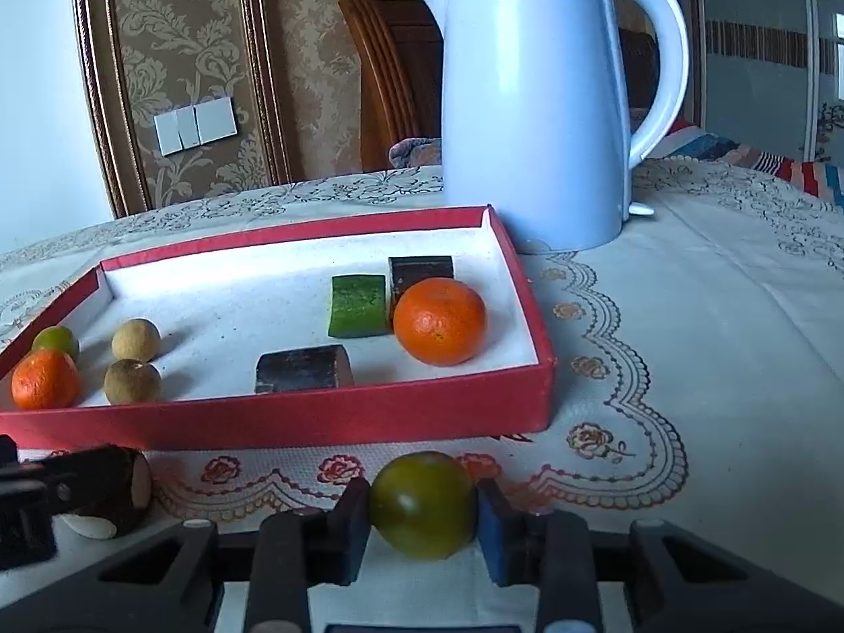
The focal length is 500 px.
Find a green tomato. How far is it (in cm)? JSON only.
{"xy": [423, 504], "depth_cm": 12.6}
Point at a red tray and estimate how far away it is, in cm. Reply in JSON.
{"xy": [276, 424], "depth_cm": 18.8}
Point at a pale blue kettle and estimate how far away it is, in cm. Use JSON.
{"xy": [540, 103], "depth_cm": 30.4}
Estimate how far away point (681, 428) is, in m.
0.19
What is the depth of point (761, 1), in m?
1.98
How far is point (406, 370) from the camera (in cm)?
23.4
